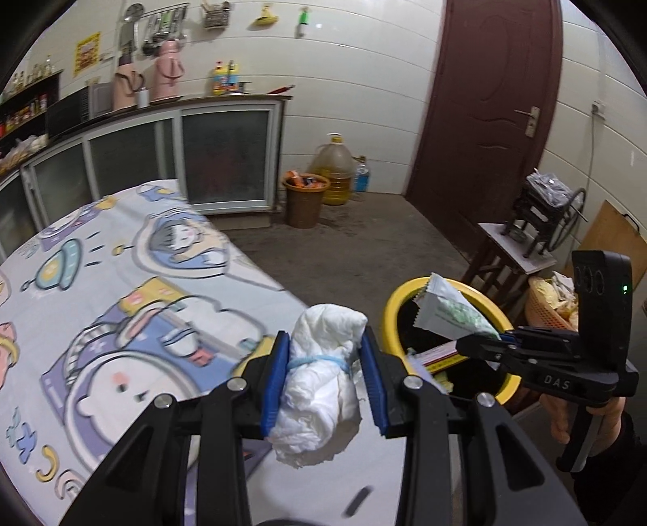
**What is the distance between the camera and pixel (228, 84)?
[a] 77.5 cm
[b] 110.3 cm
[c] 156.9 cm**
[b]

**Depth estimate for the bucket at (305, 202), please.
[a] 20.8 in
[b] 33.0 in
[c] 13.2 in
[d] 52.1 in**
[d]

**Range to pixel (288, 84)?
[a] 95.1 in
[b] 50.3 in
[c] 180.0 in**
[b]

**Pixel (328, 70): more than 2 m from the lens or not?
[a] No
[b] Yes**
[a]

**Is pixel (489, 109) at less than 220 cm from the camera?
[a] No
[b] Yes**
[b]

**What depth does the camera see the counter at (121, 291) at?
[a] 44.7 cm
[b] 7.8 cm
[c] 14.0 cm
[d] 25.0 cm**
[d]

